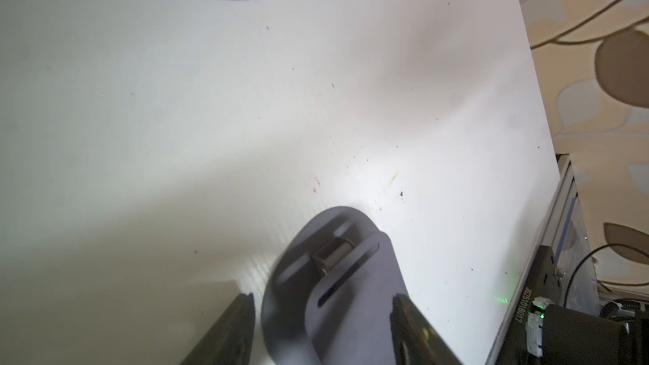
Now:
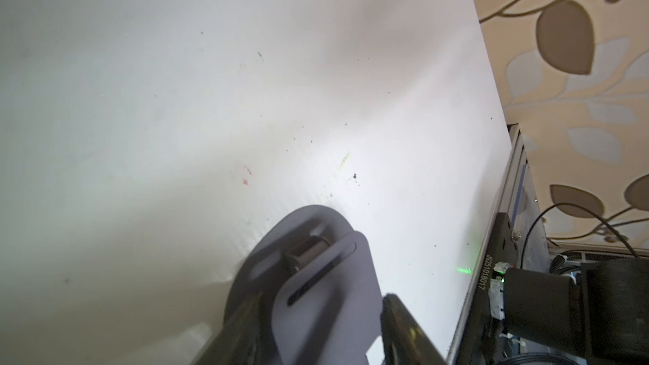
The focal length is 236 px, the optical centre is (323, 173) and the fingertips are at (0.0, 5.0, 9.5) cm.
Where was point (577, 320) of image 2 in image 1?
out of view
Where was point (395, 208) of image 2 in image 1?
[435, 228]
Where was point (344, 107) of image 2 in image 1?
[397, 130]
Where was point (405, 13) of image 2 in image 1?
[457, 44]
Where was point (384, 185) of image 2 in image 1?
[427, 205]
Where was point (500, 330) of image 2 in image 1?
out of view
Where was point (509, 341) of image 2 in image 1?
out of view
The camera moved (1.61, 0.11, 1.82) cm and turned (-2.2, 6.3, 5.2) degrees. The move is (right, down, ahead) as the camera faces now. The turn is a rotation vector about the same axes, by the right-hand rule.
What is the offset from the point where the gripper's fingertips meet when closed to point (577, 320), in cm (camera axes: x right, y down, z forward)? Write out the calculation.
In image 1: out of view, so can't triangulate
Estimated depth ≈ 19.9 cm
Right of the camera ≈ 21.5 cm
Down from the camera ≈ 11.7 cm
Offset = (right, down, depth) - fingertips = (21.5, 11.7, 19.9) - (0.0, 5.0, 9.5) = (21.5, 6.7, 10.4) cm
Is that point where the fingertips would close? no
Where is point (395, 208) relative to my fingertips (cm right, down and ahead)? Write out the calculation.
In image 1: (435, 228)
Lens distortion: small
Corrected for the turn = (435, 228) rotated by (2.2, -6.3, -5.2) degrees = (408, 208)
Shift in x = 408 - 395 = 13 px
Pixels from centre = 408 - 323 = 85 px
Depth = (focal length · move right - pixels from centre · move ahead) / shift = (236 · 1.61 - 85 · 1.82) / 13 = (379.96 - 154.7) / 13 = 225.26 / 13 = 17.3 cm
Right of the camera ≈ 5.2 cm
Down from the camera ≈ 2.4 cm
Offset = (right, down, depth) - fingertips = (5.2, 2.4, 17.3) - (0.0, 5.0, 9.5) = (5.2, -2.6, 7.8) cm
Is that point where the fingertips would close? no
